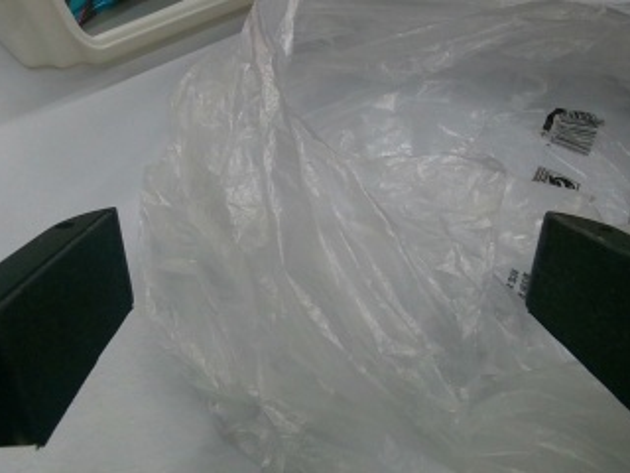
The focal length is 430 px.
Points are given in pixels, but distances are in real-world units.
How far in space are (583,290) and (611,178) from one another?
0.592ft

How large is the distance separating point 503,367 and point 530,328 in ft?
0.075

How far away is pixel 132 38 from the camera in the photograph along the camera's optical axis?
0.883 ft

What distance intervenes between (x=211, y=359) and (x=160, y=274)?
0.145ft

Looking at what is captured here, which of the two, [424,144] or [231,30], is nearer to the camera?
[424,144]

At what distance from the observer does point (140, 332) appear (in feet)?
0.529

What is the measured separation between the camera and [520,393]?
0.151m

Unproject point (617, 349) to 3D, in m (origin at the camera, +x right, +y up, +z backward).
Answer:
(0.054, -0.020, -0.079)

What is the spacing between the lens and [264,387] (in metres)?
0.149

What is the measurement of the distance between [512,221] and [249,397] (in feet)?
0.470

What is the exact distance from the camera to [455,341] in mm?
164

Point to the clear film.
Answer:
[355, 227]

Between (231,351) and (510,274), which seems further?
(510,274)

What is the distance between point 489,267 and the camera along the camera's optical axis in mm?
185

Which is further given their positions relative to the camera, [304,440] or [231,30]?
[231,30]

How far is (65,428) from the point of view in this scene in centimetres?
13.9

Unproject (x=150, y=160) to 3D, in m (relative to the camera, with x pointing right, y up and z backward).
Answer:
(-0.086, 0.040, -0.221)

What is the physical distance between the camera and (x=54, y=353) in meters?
0.067
